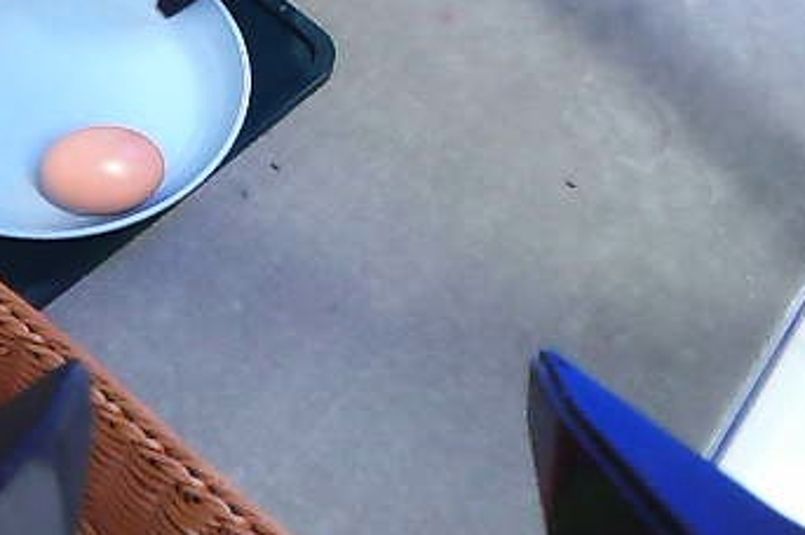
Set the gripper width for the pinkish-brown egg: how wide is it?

60 millimetres

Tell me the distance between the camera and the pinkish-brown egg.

517 millimetres

